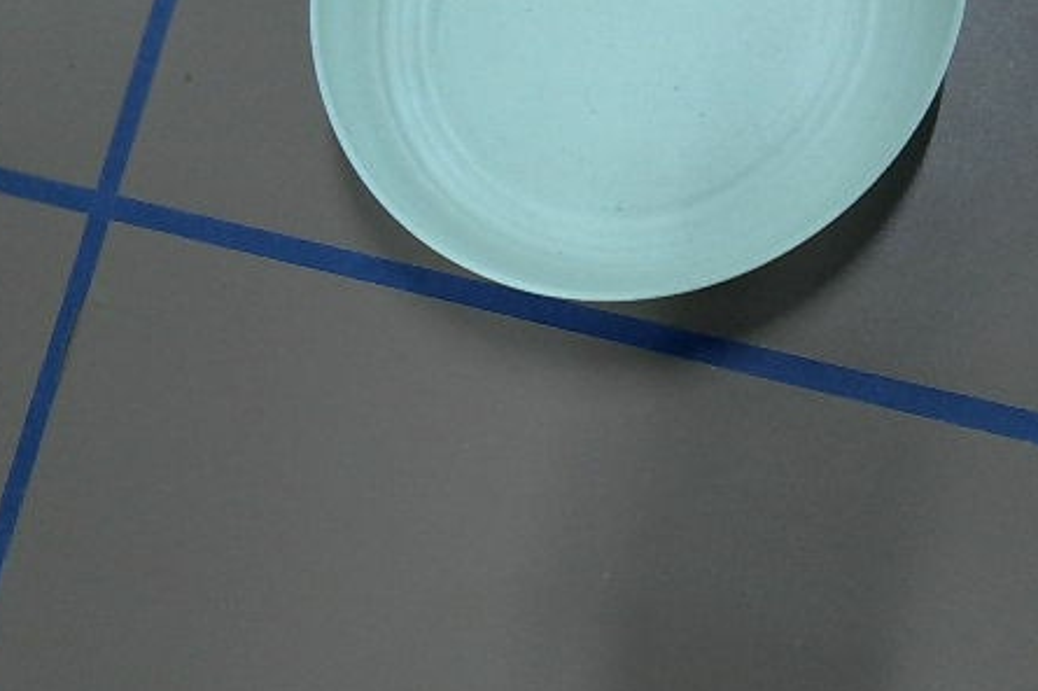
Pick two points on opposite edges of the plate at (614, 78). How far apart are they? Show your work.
Real span ≈ 21.3 cm
Opposite edges: (320, 81), (938, 81)
Span in pixels = 938 - 320 = 618 px
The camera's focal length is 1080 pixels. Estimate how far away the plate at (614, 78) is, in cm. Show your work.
Distance = focal length * real span / span in pixels = 1080 * 21.3 / 618 = 37.2 cm
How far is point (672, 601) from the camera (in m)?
0.371
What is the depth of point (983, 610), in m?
0.350
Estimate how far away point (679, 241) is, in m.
0.371
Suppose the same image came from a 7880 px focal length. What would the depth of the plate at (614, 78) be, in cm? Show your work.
Distance = focal length * real span / span in pixels = 7880 * 21.3 / 618 = 271.6 cm
